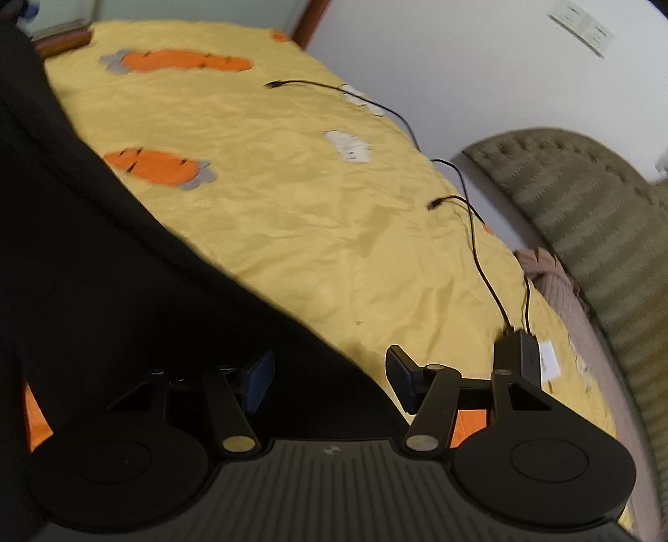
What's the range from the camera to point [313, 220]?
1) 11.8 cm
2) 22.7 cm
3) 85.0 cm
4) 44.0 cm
2

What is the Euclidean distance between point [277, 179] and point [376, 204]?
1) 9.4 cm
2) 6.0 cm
1

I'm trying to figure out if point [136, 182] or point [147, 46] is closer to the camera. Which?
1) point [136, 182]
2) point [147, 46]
1

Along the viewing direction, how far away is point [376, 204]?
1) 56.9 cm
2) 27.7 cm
2

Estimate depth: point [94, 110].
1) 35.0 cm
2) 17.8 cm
2

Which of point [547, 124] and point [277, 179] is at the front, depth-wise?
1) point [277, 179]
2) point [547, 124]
1

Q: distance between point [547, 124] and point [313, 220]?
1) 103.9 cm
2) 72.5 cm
2

